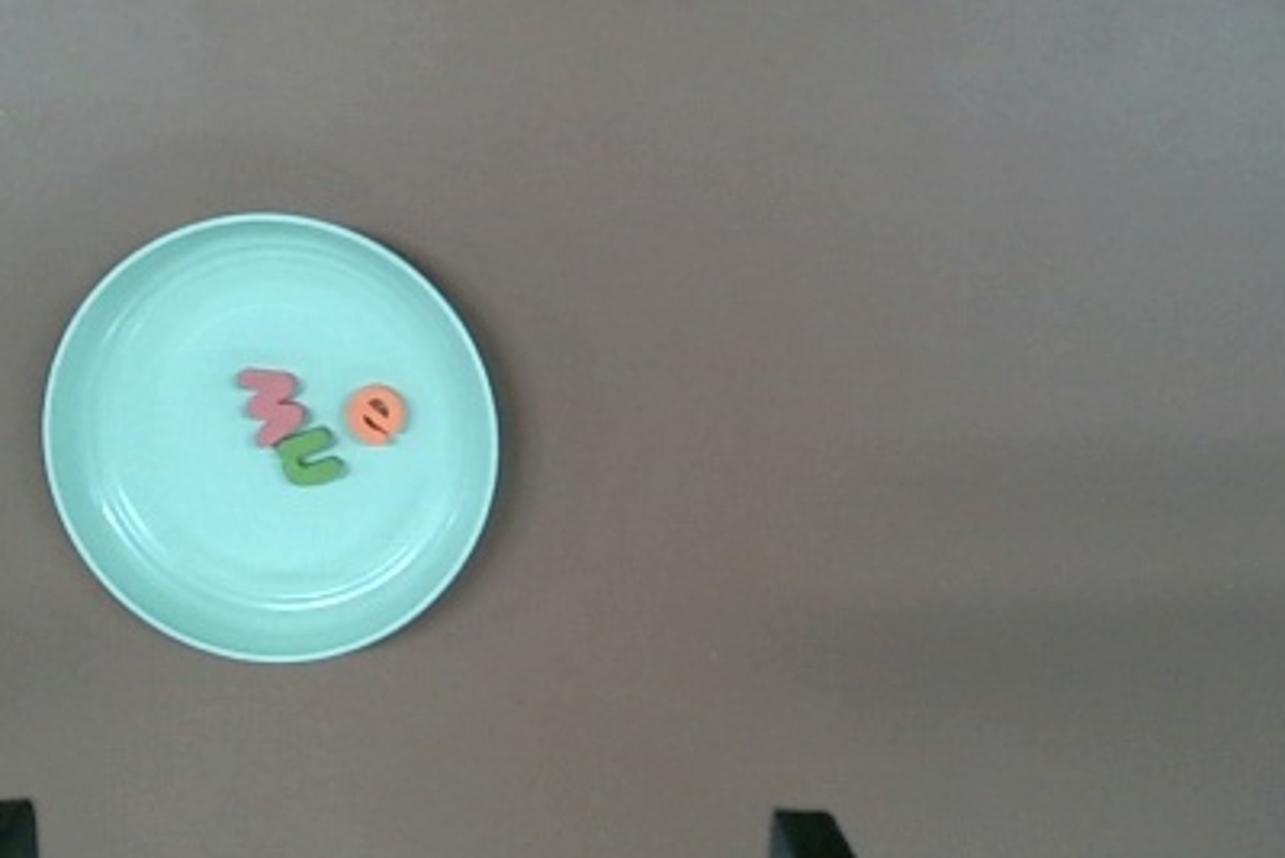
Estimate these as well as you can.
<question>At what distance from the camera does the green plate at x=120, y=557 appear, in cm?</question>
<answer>56.2</answer>
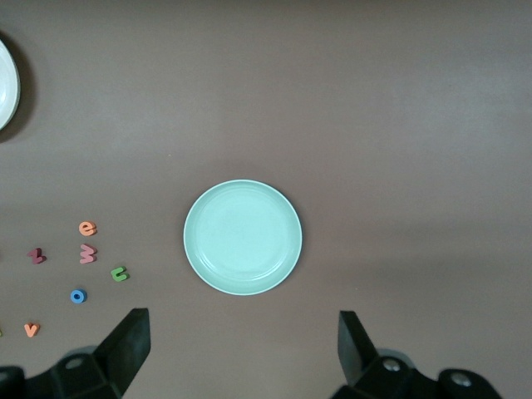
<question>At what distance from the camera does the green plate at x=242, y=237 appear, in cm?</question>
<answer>55.7</answer>
